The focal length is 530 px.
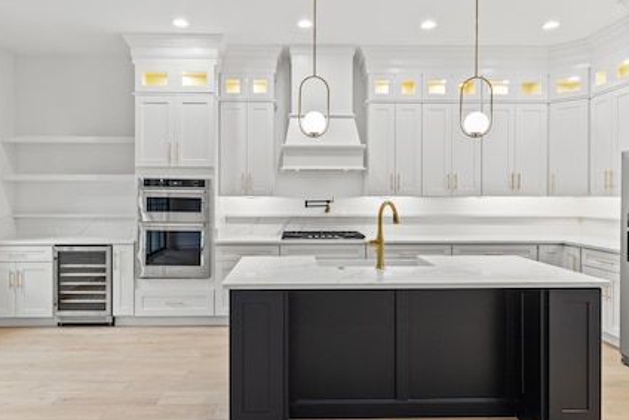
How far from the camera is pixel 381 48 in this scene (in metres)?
5.56

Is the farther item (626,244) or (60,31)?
(60,31)

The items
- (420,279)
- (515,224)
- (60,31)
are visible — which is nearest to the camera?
(420,279)

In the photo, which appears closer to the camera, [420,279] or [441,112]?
[420,279]

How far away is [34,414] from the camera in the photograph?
10.4 feet

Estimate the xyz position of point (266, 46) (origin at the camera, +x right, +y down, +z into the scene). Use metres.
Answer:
(-0.50, -1.70, 5.50)

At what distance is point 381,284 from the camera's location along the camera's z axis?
2.69 meters

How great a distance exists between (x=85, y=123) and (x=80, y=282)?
1.80 metres

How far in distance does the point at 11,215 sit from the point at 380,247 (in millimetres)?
4488

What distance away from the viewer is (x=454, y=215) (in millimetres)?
6080

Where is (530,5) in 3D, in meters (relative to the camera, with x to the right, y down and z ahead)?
(1.76, -1.67, 4.37)

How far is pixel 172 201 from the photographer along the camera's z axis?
5.26 meters

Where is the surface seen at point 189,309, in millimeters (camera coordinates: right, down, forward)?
(-1271, 1004, 5389)

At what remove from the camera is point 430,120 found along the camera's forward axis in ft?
18.7

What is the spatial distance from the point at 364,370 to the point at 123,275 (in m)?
3.12

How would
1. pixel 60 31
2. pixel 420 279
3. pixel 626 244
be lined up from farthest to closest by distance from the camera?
pixel 60 31
pixel 626 244
pixel 420 279

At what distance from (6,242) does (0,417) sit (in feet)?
8.42

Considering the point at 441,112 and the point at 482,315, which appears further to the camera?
the point at 441,112

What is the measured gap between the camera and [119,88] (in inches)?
232

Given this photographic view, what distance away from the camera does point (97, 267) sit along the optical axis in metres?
5.32

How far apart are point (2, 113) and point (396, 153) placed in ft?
13.8

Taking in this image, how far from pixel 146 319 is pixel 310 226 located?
199cm

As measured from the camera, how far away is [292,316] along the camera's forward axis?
10.2 feet
